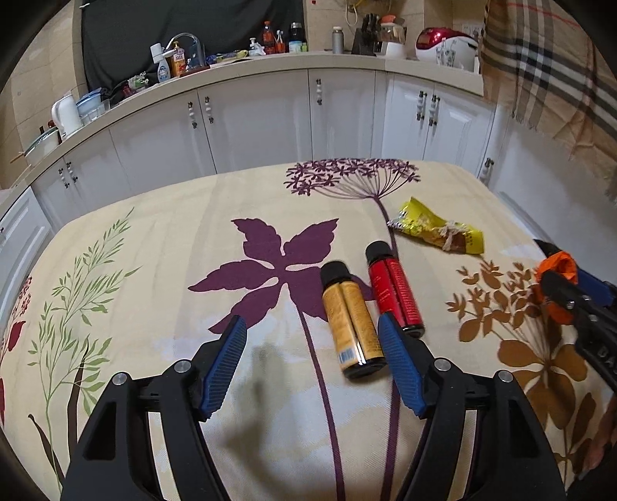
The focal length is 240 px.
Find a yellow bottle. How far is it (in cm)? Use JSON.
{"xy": [349, 320], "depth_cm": 11.8}
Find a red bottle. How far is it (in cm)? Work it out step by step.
Pixel: (393, 287)
Opposite edges: (374, 298), (409, 284)
Size in pixels = √((409 - 374)² + (298 - 284)²) = 38 px
Physical size ≈ 2.2 cm
Distance from the camera = focal length × physical size / size in pixels = 240 × 2.2 / 38 = 13.9 cm
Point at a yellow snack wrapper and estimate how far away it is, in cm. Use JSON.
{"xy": [436, 227], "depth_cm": 16.9}
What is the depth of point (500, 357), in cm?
10.8
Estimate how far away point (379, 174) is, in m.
0.259
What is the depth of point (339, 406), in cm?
10.5
